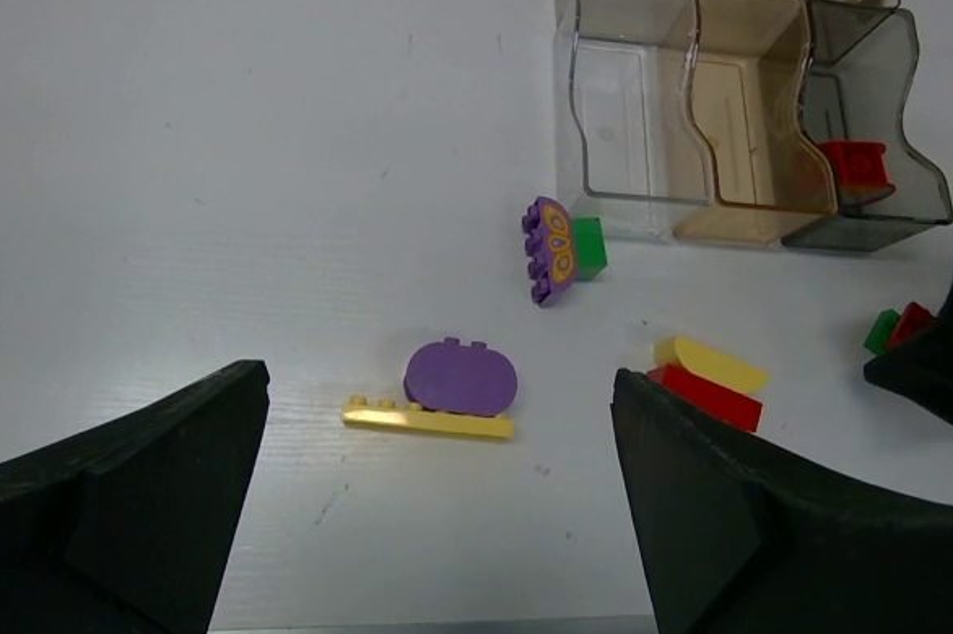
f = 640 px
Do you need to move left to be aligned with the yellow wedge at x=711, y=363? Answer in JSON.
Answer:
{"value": false}
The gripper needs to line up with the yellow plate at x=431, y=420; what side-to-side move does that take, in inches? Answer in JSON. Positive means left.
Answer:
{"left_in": 0.4}
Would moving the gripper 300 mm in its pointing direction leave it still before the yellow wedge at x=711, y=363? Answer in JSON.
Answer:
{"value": false}
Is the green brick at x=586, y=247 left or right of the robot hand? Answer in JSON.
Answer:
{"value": "right"}
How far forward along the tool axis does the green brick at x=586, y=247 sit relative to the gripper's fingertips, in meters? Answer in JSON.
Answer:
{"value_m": 0.195}
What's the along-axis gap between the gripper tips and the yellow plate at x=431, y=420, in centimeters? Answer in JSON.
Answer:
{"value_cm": 9.4}
